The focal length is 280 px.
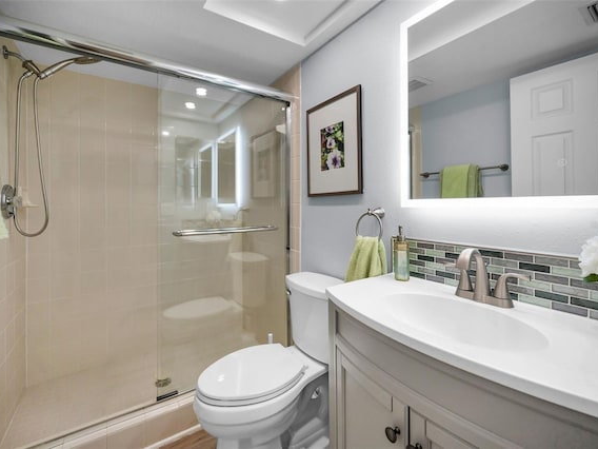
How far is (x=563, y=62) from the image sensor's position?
84cm

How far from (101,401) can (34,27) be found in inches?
79.1

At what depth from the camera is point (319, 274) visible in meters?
1.67

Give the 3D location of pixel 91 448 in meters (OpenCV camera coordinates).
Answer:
(-1.03, 1.11, 1.34)

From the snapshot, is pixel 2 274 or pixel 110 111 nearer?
pixel 2 274

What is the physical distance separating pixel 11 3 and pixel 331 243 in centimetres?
195

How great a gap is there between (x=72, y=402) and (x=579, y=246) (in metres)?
2.59

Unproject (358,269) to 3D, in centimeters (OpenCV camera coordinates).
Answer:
(28, 21, 130)

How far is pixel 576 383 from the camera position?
19.0 inches

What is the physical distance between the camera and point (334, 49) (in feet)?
5.24

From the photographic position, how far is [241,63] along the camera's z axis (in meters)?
1.85

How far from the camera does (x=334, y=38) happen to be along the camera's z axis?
160 centimetres

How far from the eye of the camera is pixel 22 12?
130cm

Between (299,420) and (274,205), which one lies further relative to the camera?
(274,205)

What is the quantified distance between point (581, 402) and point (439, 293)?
1.91 feet

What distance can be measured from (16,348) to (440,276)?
2.40 metres

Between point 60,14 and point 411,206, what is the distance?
194cm

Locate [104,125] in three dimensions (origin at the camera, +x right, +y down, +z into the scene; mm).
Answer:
(-1423, -720, 1985)

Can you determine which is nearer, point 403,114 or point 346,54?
point 403,114

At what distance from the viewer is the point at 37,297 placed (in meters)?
1.82

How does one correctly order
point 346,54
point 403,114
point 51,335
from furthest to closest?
point 51,335 → point 346,54 → point 403,114

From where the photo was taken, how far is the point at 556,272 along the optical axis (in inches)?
33.5

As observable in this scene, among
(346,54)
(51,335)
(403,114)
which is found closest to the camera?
(403,114)
